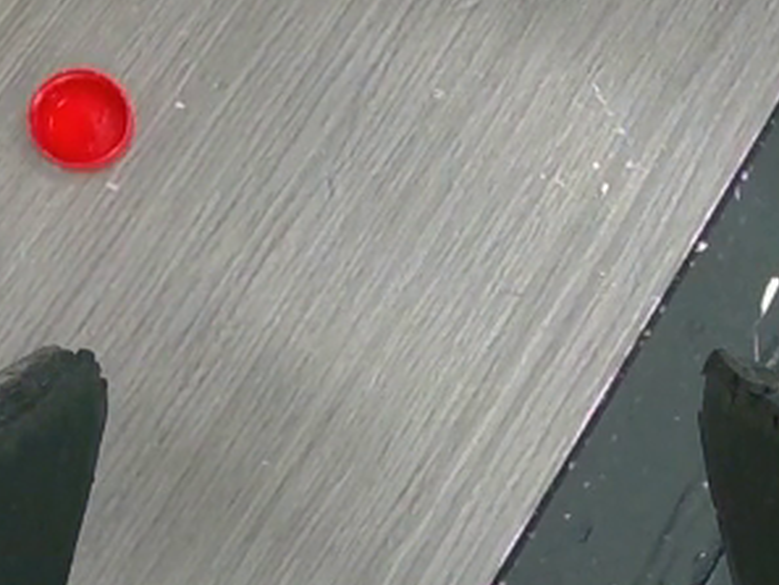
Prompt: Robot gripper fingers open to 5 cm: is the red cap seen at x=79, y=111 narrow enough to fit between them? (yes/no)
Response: Yes

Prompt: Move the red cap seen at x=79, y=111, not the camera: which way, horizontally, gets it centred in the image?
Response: Right

